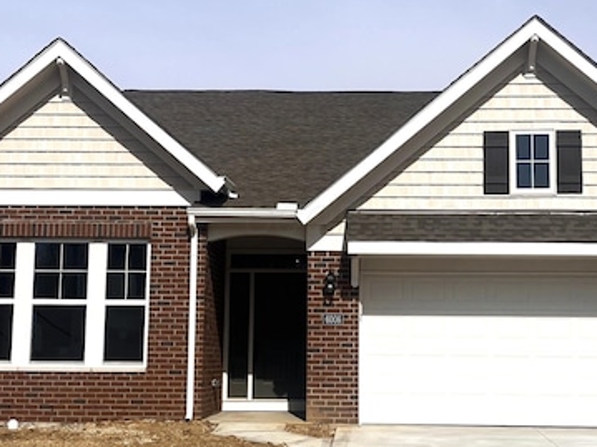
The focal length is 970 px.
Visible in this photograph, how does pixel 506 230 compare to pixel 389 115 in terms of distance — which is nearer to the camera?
pixel 506 230

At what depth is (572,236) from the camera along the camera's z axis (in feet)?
42.1

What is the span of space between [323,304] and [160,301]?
228cm

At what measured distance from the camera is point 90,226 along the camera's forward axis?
1373 centimetres

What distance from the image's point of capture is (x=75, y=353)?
1369cm

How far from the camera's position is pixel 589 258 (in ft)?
43.7

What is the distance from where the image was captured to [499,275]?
1364 cm

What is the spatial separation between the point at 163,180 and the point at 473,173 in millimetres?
4388

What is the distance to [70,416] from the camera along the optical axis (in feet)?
44.5

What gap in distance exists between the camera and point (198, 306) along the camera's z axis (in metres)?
13.6

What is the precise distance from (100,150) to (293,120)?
479 centimetres

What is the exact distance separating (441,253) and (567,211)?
6.51 feet

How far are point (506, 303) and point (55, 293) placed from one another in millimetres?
6359

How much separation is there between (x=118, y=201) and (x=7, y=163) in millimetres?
1735

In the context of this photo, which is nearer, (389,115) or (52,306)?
(52,306)

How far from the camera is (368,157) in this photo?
43.4 feet

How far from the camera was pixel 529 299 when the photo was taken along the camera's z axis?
44.5 ft

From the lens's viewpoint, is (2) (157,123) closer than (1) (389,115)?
Yes

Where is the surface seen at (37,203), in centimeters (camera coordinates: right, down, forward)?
(-370, -28, 1393)

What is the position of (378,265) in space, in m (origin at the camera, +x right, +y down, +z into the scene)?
(1.14, 0.59, 13.73)

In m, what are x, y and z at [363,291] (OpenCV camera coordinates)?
(0.93, 0.97, 13.73)
